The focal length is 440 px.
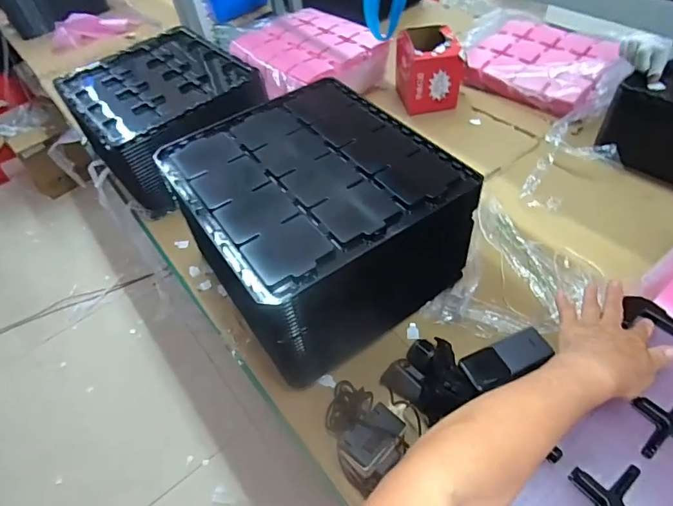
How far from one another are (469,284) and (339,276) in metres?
0.285

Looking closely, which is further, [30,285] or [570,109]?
[30,285]

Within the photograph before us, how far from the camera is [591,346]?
0.394 m

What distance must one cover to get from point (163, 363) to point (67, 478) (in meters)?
0.418

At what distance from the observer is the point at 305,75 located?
40.07 inches

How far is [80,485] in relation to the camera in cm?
130.1

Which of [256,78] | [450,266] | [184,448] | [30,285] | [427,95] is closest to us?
[450,266]

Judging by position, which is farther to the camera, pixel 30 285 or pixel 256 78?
pixel 30 285

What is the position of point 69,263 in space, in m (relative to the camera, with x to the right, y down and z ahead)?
(-1.103, 0.041, 1.810)

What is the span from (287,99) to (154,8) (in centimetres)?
134.4

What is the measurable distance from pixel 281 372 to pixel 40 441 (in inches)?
46.51

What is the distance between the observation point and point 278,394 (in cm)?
65.5

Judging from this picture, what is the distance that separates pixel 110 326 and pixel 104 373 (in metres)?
0.179

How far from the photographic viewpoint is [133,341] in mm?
1573

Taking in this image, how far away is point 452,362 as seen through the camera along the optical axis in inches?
24.41

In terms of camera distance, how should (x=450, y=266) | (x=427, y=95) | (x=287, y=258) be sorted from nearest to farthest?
1. (x=287, y=258)
2. (x=450, y=266)
3. (x=427, y=95)

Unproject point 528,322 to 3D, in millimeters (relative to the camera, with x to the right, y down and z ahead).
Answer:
(300, 108, 685)

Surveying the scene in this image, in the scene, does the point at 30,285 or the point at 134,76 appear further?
the point at 30,285

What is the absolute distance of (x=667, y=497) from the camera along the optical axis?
1.239 ft

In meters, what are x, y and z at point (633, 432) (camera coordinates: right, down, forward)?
(0.281, 0.170, 0.414)

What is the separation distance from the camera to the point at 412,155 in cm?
63.6

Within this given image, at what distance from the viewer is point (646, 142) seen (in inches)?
31.65

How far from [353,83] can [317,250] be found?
660mm
